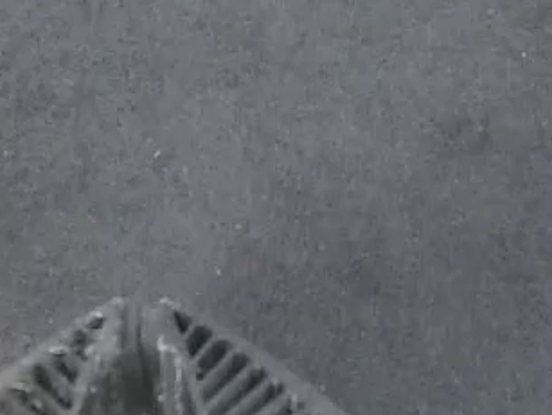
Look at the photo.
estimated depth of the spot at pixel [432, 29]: 17.8 cm
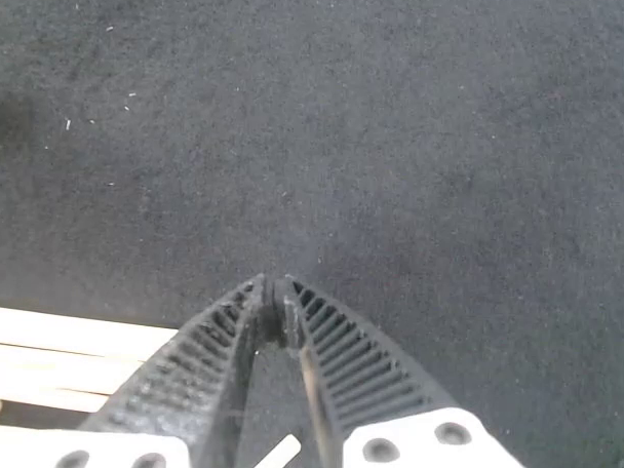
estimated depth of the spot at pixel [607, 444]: 15.4 cm
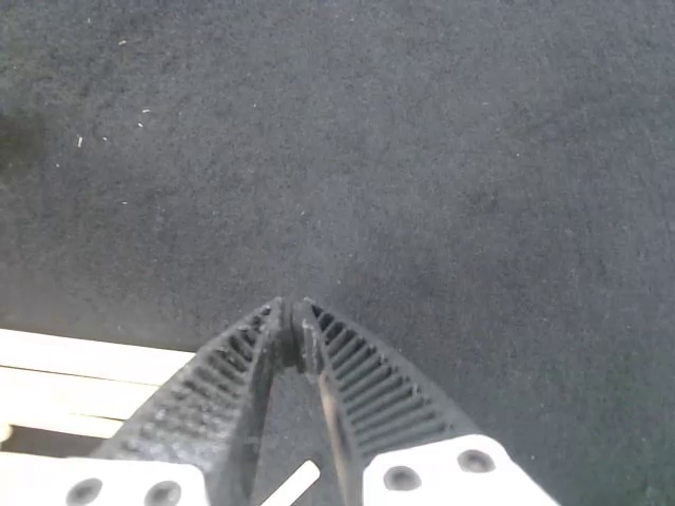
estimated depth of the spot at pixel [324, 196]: 17.1 cm
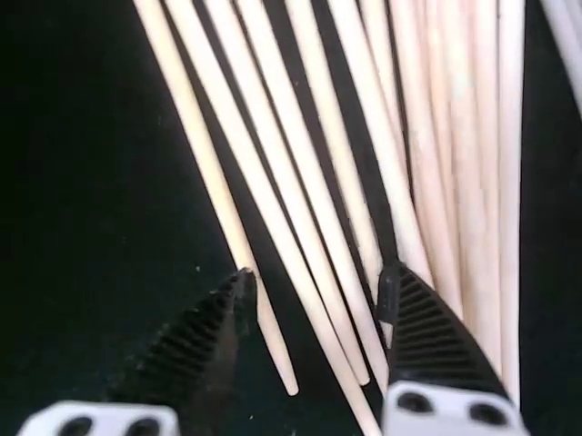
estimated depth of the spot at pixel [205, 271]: 13.0 cm
